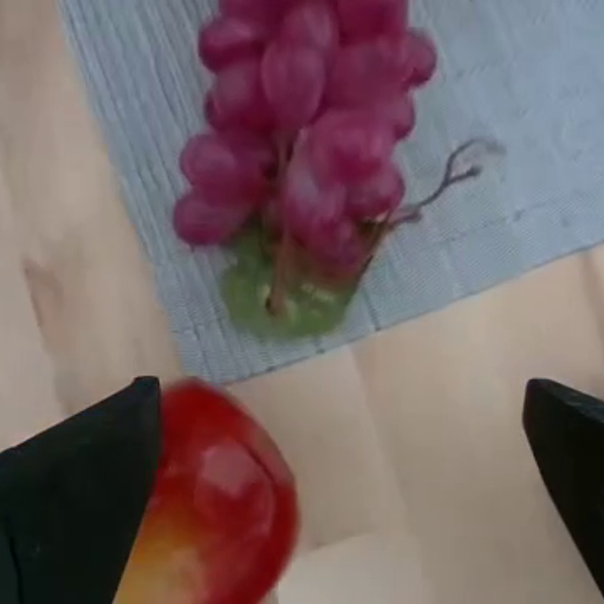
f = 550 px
The estimated depth of the grapes located at <306, 124> from the camera is 5.5 inches.
To bring the jaws onto the grapes located at <306, 124> vertically in the wrist view, the gripper should travel 2.0 inches up.
For the fingers to line up with the grapes located at <306, 124>, the hand should shift 0.4 inches to the left.
